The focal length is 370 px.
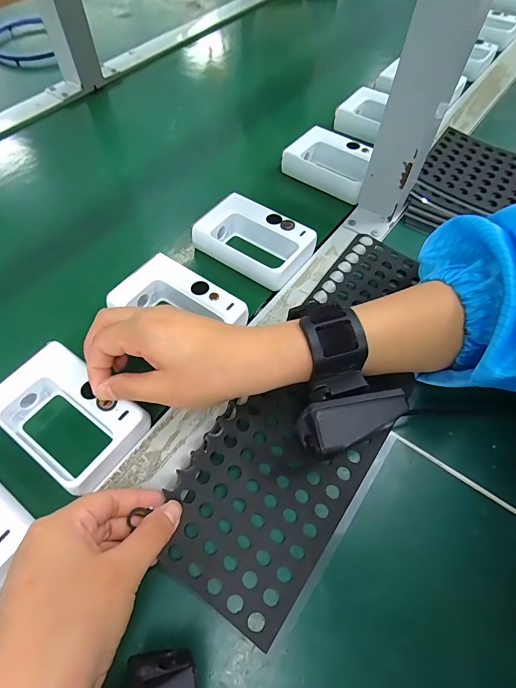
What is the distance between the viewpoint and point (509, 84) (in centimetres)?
53.5

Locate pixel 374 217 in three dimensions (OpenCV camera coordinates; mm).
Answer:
(112, -121, 372)

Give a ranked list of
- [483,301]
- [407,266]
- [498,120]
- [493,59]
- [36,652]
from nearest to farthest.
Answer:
1. [36,652]
2. [483,301]
3. [407,266]
4. [498,120]
5. [493,59]

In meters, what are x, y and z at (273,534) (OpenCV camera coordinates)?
(0.009, 0.115, 0.217)

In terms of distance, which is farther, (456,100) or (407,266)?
(456,100)

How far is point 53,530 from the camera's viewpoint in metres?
0.162

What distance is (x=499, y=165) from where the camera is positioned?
0.397 metres

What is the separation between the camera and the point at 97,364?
226mm

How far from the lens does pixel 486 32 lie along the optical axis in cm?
55.0

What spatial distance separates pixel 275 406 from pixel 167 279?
133 millimetres

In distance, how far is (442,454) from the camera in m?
0.250

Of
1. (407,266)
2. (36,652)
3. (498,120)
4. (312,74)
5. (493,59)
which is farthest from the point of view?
(312,74)

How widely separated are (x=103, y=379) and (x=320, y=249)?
227 millimetres

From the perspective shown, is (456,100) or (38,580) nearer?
(38,580)

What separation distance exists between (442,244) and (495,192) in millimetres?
145

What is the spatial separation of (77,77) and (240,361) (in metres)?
0.473

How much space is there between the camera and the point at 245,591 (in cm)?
20.0

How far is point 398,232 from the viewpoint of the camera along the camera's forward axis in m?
0.372

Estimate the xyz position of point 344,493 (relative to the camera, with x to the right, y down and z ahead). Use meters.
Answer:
(0.055, 0.096, 0.232)

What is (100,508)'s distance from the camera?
0.189 metres

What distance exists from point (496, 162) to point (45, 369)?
1.524 ft

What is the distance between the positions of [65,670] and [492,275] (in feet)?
0.944

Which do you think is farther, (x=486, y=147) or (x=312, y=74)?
(x=312, y=74)
